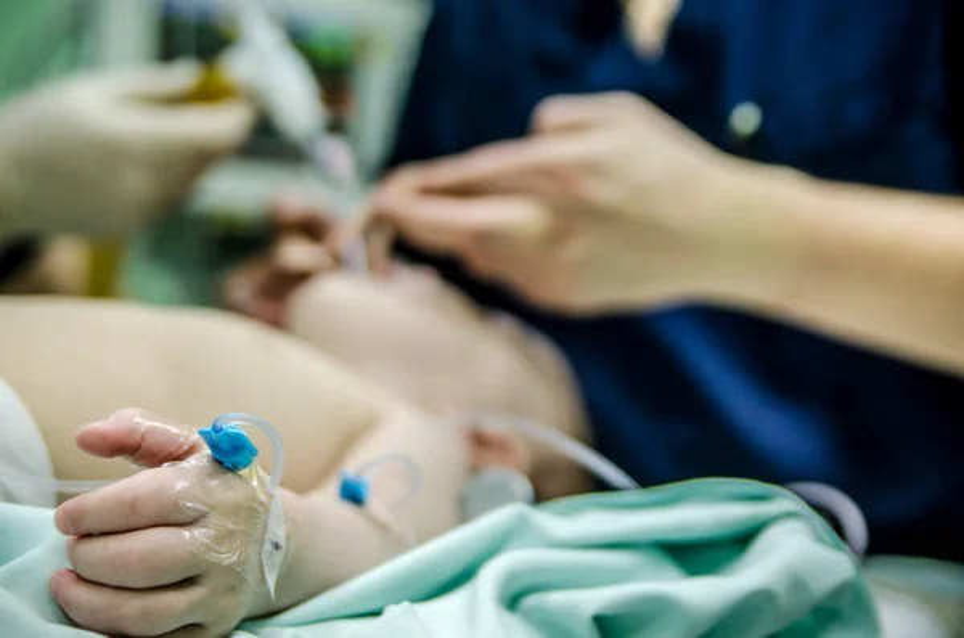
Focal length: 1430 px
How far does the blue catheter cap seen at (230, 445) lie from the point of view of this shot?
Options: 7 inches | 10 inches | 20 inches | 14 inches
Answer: 14 inches
